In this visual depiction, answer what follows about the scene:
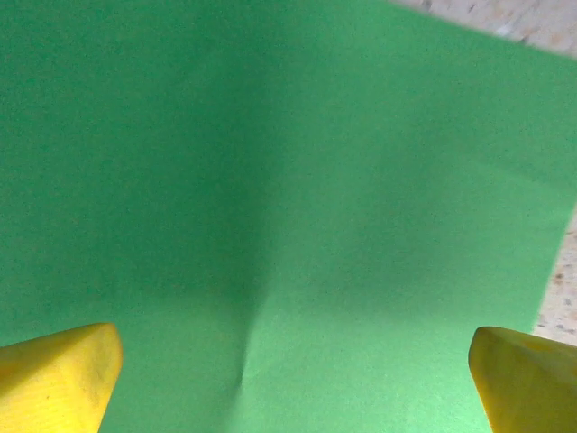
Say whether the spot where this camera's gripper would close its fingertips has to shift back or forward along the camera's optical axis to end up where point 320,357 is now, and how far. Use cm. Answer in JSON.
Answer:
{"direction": "forward", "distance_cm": 2.5}

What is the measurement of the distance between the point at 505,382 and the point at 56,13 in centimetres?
15.1

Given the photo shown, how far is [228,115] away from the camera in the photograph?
105 mm

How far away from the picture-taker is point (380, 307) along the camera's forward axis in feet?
0.38

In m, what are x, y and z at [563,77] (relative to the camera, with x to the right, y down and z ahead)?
(0.086, -0.043, 0.109)

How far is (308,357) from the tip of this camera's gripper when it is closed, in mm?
29

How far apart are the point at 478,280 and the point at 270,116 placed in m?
0.09

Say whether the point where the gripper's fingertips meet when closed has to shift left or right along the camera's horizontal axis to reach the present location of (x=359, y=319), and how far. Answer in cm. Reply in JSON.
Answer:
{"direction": "right", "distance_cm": 2.2}

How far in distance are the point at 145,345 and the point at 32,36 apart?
0.320 feet

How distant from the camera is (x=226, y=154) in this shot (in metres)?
0.11

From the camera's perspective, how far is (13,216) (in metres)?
0.10

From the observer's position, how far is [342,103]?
10.6 centimetres

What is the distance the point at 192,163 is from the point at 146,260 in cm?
3.4

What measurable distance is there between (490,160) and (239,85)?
82 mm

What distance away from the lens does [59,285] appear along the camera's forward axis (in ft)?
0.36

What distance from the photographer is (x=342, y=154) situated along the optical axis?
0.355 feet

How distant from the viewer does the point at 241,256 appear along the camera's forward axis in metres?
0.11

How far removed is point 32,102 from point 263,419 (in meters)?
0.12

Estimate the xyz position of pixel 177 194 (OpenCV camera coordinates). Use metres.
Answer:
(-0.034, -0.007, 0.107)

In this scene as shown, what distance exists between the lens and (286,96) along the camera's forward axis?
0.10 m

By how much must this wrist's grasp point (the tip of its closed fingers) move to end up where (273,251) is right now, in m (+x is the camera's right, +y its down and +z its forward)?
(-0.006, -0.023, 0.019)

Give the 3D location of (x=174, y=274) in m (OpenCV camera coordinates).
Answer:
(-0.036, 0.019, 0.111)
